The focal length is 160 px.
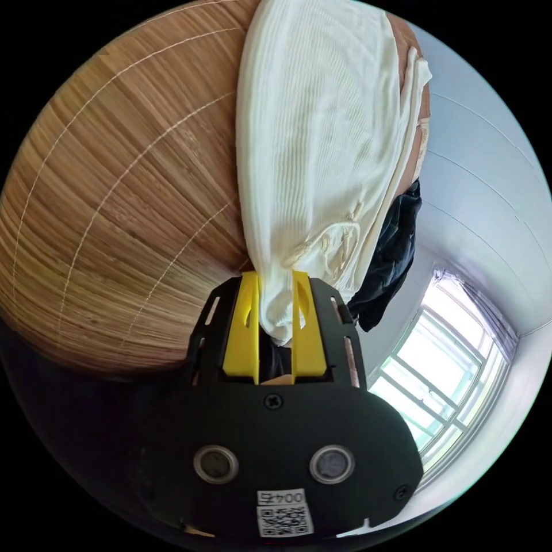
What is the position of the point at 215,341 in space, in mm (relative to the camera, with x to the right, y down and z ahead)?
(-30, 29, 70)

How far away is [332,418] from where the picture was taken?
1.55 inches

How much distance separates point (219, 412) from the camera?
0.134ft

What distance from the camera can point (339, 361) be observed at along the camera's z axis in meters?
0.06

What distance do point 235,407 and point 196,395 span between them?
15mm

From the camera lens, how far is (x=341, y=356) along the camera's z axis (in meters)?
0.06

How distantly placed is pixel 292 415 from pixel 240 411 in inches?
0.67

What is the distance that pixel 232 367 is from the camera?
0.06 m

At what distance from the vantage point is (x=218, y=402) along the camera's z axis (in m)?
0.04

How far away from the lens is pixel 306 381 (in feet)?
0.19

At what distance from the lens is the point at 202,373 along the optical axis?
5.7cm

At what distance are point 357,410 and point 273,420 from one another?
2.9 centimetres

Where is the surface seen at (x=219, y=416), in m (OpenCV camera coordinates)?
(-0.019, 0.044, 0.040)

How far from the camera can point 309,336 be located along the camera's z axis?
7.4cm

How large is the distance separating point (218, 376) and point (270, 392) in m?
0.02

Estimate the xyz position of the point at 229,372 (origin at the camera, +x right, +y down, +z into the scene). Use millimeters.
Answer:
(-21, 39, 60)
